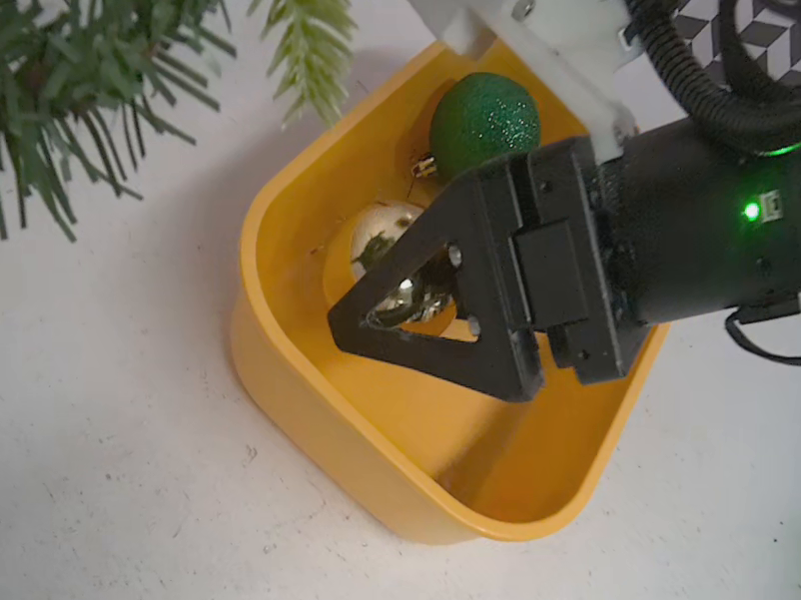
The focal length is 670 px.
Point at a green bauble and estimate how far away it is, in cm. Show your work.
Location: (487, 124)
Edge pixels: (429, 138), (534, 101)
Size in pixels = sqrt((534 - 429)^2 + (138 - 101)^2) = 111 px
Physical size ≈ 5.5 cm
Distance = focal length * physical size / size in pixels = 670 * 5.5 / 111 = 33.2 cm
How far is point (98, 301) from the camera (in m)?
0.285
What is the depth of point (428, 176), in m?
0.382
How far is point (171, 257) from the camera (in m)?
0.308
